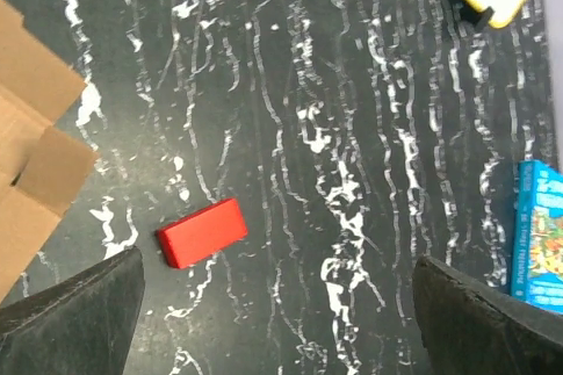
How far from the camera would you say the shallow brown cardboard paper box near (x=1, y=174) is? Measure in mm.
About 217 mm.

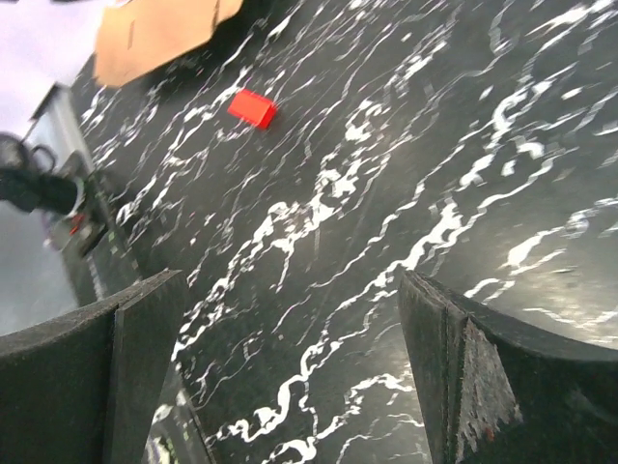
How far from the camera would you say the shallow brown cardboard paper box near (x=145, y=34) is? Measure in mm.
About 543 mm.

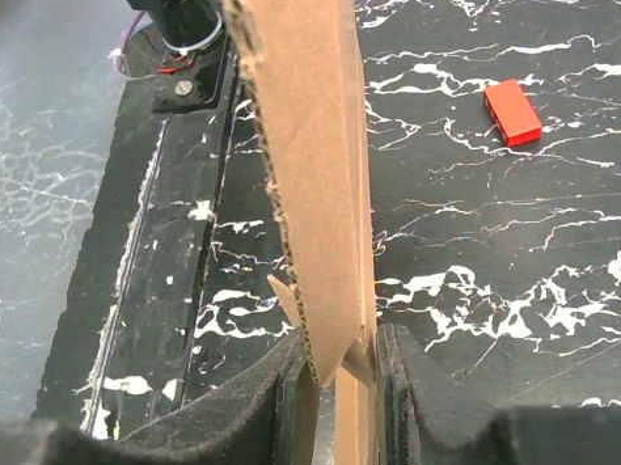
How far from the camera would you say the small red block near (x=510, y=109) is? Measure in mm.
About 419 mm.

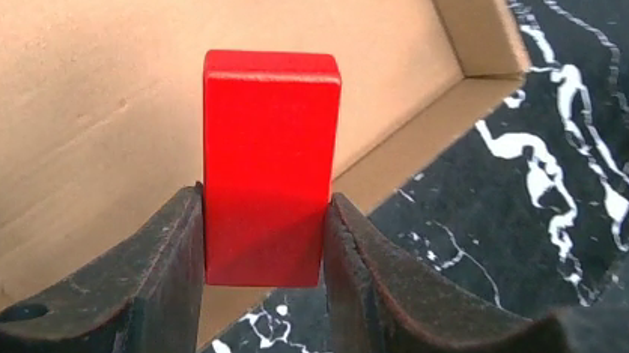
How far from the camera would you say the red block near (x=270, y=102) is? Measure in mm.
About 119 mm.

